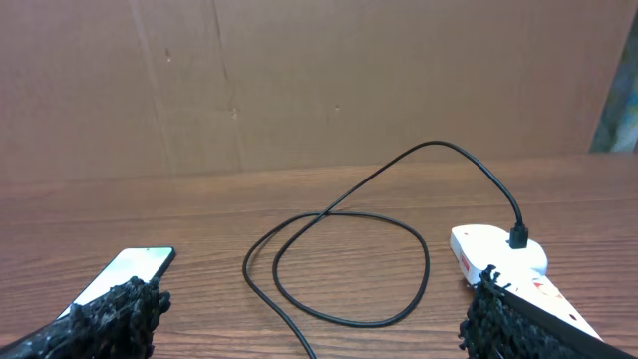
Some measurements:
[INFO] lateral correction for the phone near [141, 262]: left
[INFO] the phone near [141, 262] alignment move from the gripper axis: 23 cm to the left, 20 cm down
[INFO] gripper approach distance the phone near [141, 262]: 25 cm
